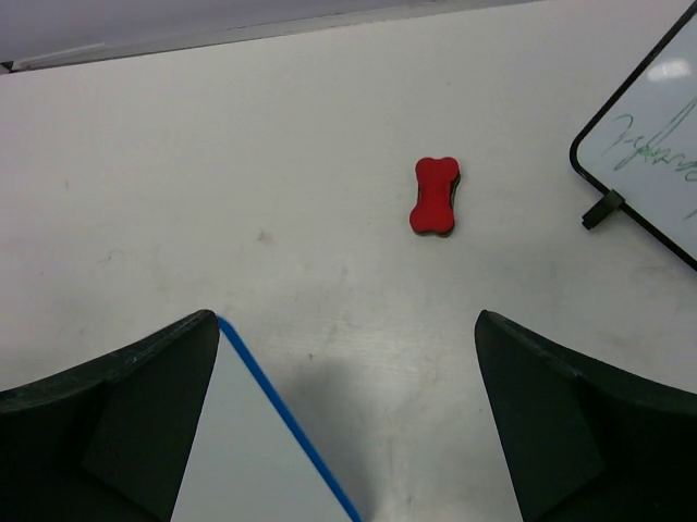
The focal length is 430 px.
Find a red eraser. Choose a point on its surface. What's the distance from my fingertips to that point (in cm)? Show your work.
Where the fingertips would meet: pixel (337, 313), depth: about 14.9 cm
Red eraser: pixel (431, 216), depth: about 37.8 cm
Ahead = object depth - fingertip depth = 37.8 - 14.9 = 22.9 cm
Right of the fingertips: about 7.8 cm
Down from the fingertips: about -5.6 cm
Distance = sqrt(ahead^2 + right^2 + down^2) = sqrt(22.9^2 + 7.8^2 + (-5.6)^2) = 24.8 cm
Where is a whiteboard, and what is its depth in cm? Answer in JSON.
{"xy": [635, 151], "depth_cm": 31.6}
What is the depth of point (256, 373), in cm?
27.6
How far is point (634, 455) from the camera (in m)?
0.07
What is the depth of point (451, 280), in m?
0.38
